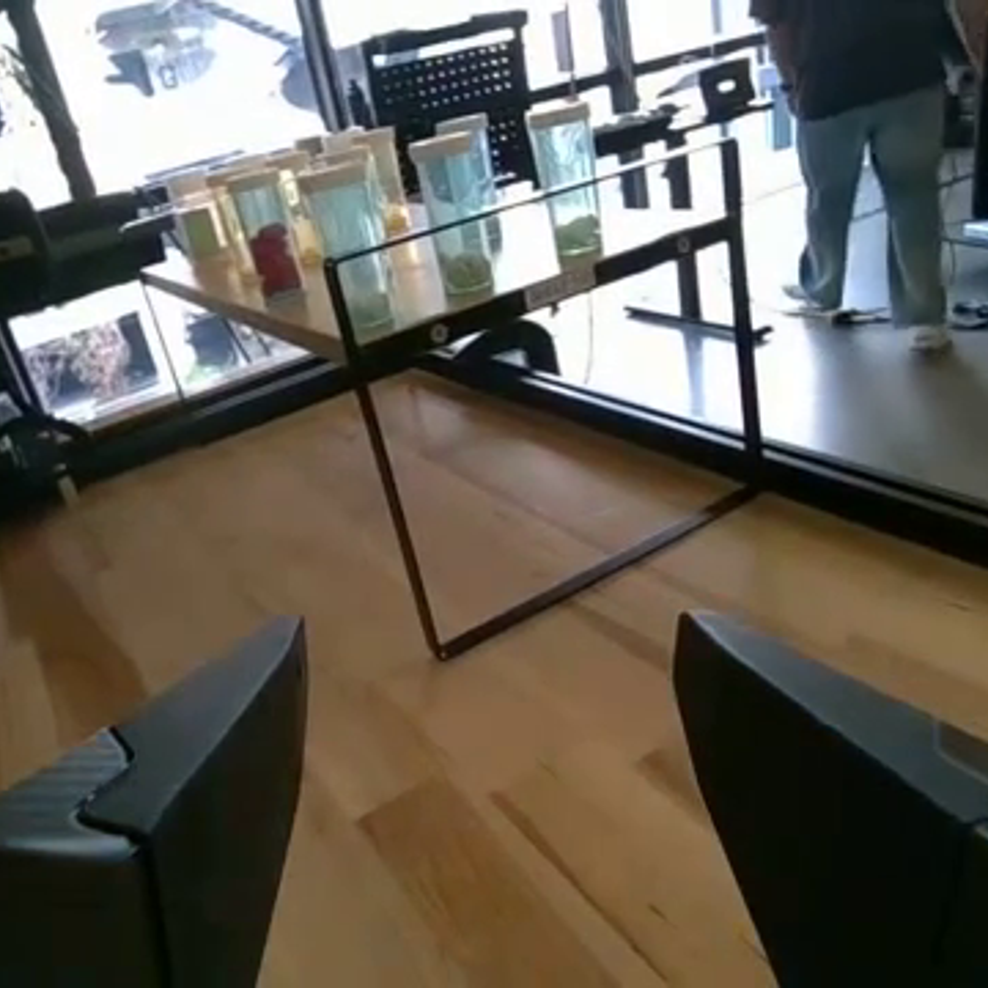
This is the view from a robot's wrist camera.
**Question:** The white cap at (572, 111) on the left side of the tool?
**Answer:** No

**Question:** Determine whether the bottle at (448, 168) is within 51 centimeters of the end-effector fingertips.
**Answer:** Yes

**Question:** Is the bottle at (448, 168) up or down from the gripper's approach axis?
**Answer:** In the gripper's own frame, the vertical direction toward the bottle at (448, 168) is up.

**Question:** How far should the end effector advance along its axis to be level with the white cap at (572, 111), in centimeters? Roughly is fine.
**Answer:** Counting only the direction the gripper points, the white cap at (572, 111) is ahead of the jaw tips by 31 centimeters.

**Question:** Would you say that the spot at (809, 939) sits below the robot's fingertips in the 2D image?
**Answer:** Yes.

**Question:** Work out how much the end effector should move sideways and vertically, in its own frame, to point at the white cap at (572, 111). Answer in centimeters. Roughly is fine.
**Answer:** In the gripper's frame, pointing the fingers straight at the white cap at (572, 111) calls for a shift of 5 centimeters to the right and 7 centimeters up.

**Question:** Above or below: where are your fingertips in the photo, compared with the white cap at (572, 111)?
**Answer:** The fingertips appear below the white cap at (572, 111) in the photo.

